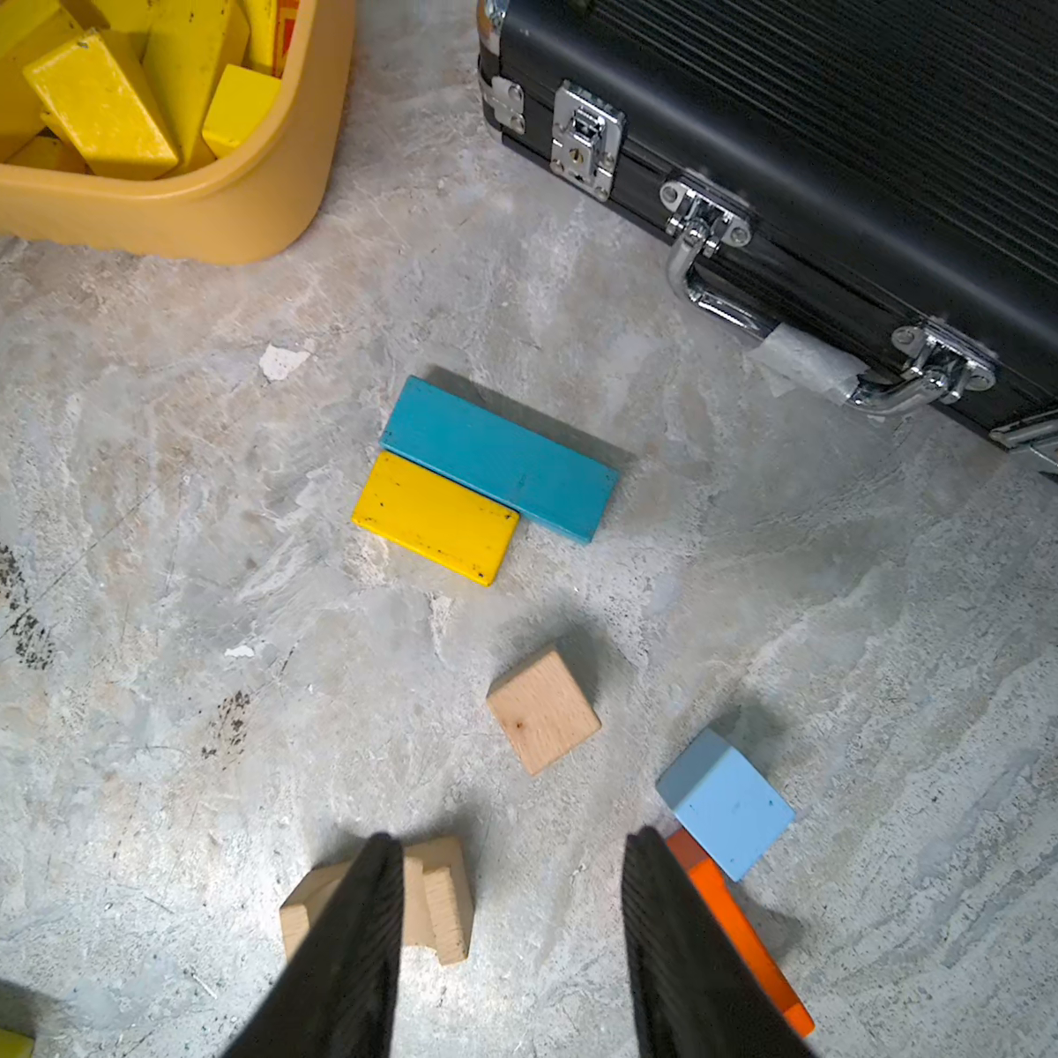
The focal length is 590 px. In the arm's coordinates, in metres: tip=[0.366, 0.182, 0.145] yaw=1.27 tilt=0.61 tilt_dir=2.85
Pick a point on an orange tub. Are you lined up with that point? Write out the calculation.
Orange tub: pixel (50, 207)
Spot straight below the gripper: (497, 731)
Gap right in the picture ≈ -0.161 m
Gap up in the picture ≈ 0.168 m
Picture right, in the arm's axes = (cos(yaw), sin(yaw)) = (cos(1.27), sin(1.27)) = (0.296, 0.955)
Picture up, in the arm's axes = (-sin(yaw), cos(yaw)) = (-0.955, 0.296)
Move = gap right × picture right + gap up × picture up = -0.161 × (0.296, 0.955) + 0.168 × (-0.955, 0.296) = (-0.208, -0.104) m
Goal = tip + move = (0.366, 0.182) + (-0.208, -0.104) = (0.158, 0.078) m
Distance to move = √((-0.208)² + (-0.104)²) = 0.233 m
Lined up (within 0.02 m)? 0.233 ≥ 0.02, so no
